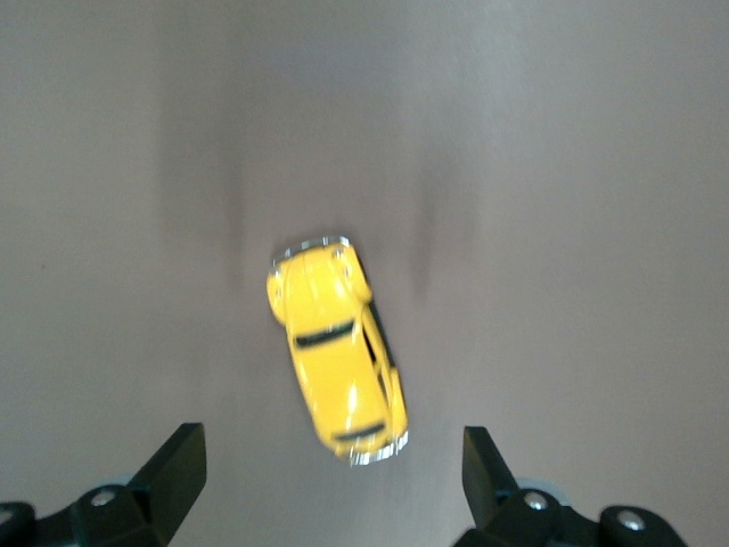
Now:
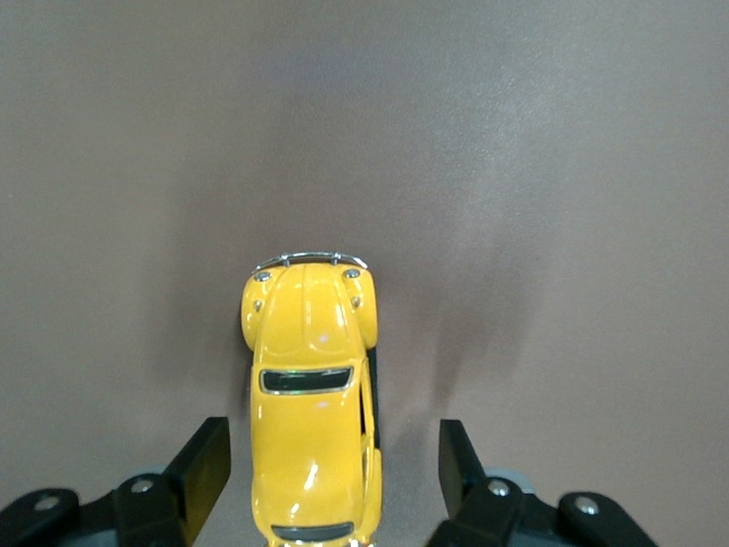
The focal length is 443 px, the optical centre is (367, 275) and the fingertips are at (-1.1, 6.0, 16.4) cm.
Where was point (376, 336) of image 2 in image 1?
[367, 290]
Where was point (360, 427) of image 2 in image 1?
[370, 357]
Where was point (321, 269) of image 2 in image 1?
[316, 254]
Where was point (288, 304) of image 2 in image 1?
[299, 288]
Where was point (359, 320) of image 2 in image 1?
[351, 284]
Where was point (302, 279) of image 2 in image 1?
[304, 266]
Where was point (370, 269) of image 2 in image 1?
[351, 240]
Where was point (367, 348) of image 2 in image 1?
[362, 301]
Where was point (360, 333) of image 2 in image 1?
[354, 293]
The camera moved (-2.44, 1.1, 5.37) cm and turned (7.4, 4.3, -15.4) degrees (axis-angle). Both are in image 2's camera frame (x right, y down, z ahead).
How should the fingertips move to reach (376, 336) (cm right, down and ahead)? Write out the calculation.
Match in image 1: (367, 290)
Lens distortion: small
Corrected for the turn = (367, 290) rotated by (-7.4, -4.3, 15.4) degrees = (322, 342)
Shift in x = 322 - 376 = -54 px
Pixels from centre = 322 - 367 = -45 px
Depth = (focal length × move right - pixels from centre × move ahead) / shift = (443 × (-2.44) - (-45) × 5.37) / (-54) = (-1080.92 - (-241.65)) / (-54) = -839.27 / (-54) = 15.5 cm
Right of the camera = (x - centre x) × depth / focal length = (376 - 367) × 15.5 / 443 = 0.3 cm
Down from the camera = (y - centre y) × depth / focal length = (336 - 275) × 15.5 / 443 = 2.1 cm
Offset = (right, down, depth) - fingertips = (0.3, 2.1, 15.5) - (-1.1, 6.0, 16.4) = (1.4, -3.9, -0.9) cm
If I closed now, would that point be between the fingertips? no
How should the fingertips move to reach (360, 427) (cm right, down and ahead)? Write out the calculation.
Match in image 1: (370, 357)
Lens distortion: small
Corrected for the turn = (370, 357) rotated by (-7.4, -4.3, 15.4) degrees = (306, 411)
Shift in x = 306 - 360 = -54 px
Pixels from centre = 306 - 367 = -61 px
Depth = (focal length × move right - pixels from centre × move ahead) / shift = (443 × (-2.44) - (-61) × 5.37) / (-54) = (-1080.92 - (-327.57)) / (-54) = -753.35 / (-54) = 14.0 cm
Right of the camera = (x - centre x) × depth / focal length = (360 - 367) × 14.0 / 443 = -0.2 cm
Down from the camera = (y - centre y) × depth / focal length = (427 - 275) × 14.0 / 443 = 4.8 cm
Offset = (right, down, depth) - fingertips = (-0.2, 4.8, 14.0) - (-1.1, 6.0, 16.4) = (0.9, -1.2, -2.4) cm
If I closed now, would that point be between the fingertips? maybe
